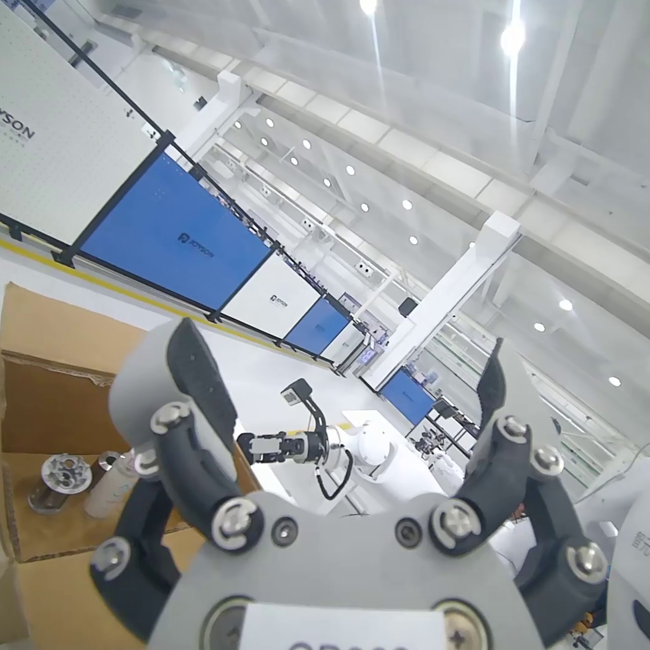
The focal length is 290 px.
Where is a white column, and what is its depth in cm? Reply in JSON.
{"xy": [497, 237], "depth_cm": 651.4}
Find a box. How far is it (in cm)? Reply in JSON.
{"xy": [37, 400], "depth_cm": 34.4}
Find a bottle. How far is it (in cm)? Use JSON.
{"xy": [106, 497], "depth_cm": 36.8}
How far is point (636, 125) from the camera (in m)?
3.82
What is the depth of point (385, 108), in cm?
663.5
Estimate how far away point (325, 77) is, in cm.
679.5
